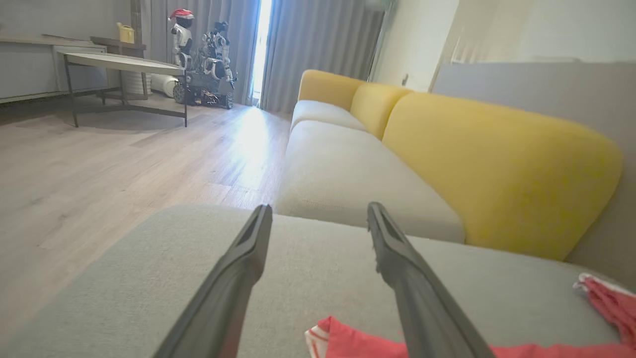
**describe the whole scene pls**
Two dark gripper fingers reach over a grey seat cushion with red and white fabric at the bottom right. A long sofa with a yellow backrest runs along the right side. Across the wooden floor there's a low table with black legs, and robots stand near the grey curtains.

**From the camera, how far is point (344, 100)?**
9.1 feet

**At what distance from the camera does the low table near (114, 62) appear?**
4.9 feet

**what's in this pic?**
A living room seen from a gripper camera, with a grey and yellow sofa, red fabric in front, and a table and robots in the background.

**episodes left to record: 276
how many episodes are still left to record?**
There are 276 episodes left to record.

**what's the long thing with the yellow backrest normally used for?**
It's a sofa, used for sitting or lounging.

